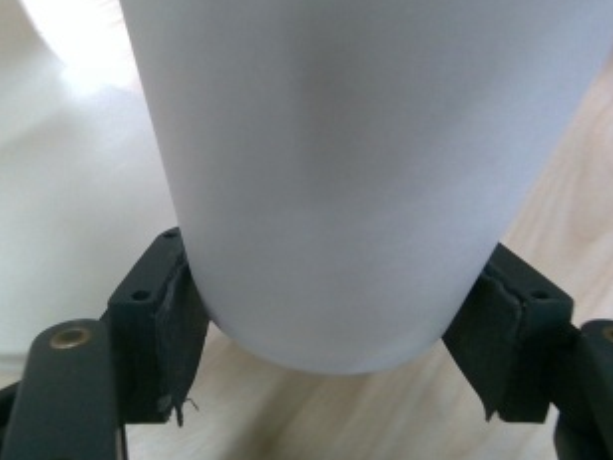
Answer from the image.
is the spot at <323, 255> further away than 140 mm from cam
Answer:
No.
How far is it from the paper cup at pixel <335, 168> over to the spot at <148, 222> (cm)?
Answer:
10.3 cm.
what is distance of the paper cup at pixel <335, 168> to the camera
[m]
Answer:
0.047 m.
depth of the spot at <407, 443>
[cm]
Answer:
11.4 cm.
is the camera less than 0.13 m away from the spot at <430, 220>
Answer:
Yes.
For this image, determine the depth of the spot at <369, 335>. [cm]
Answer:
7.1 cm.
